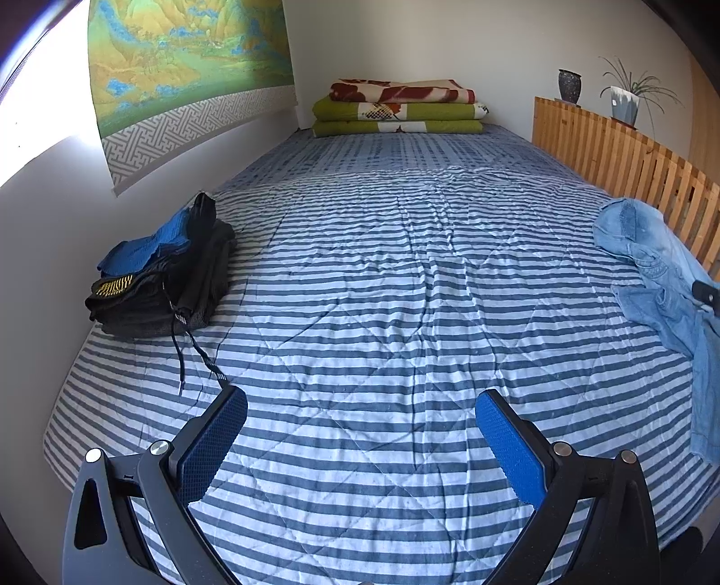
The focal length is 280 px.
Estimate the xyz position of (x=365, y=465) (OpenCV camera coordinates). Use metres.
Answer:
(0.005, 0.163, 0.250)

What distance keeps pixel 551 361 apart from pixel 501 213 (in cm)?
38.9

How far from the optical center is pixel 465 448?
24.8 cm

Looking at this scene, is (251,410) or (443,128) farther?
(443,128)

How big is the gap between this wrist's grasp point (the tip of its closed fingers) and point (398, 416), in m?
0.184

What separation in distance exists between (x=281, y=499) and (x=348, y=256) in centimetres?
40.1

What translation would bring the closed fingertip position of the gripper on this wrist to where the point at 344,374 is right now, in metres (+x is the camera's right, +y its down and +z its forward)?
(-0.018, 0.050, 0.202)

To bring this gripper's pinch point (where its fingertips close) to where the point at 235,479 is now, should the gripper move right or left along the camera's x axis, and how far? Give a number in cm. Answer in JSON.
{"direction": "left", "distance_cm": 14.0}

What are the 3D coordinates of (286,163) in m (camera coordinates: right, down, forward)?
(-0.323, -0.624, 1.077)

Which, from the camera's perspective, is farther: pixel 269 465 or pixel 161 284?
pixel 161 284

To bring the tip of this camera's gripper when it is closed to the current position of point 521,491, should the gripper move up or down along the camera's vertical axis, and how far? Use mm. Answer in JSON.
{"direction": "down", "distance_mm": 24}

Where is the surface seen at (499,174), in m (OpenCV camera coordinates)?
(0.448, -0.419, 0.738)

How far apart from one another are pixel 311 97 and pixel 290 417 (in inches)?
82.21

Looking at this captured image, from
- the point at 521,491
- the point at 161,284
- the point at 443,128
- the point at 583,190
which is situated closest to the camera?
the point at 521,491

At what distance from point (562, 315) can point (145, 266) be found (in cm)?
70.8

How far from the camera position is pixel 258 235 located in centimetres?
61.0

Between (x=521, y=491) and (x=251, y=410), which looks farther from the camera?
(x=251, y=410)

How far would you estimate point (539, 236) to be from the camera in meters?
0.479

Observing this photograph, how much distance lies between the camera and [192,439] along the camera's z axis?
0.229 ft

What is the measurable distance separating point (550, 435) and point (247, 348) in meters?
0.410

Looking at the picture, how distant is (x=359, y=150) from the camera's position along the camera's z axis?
3.533 ft

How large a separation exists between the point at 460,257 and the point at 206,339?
44.6 cm

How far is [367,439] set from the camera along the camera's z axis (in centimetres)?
26.9

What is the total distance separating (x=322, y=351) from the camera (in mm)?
356

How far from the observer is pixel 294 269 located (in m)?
0.495

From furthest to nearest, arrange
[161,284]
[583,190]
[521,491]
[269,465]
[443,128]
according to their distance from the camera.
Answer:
[443,128]
[583,190]
[161,284]
[269,465]
[521,491]

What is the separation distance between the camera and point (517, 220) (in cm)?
52.5
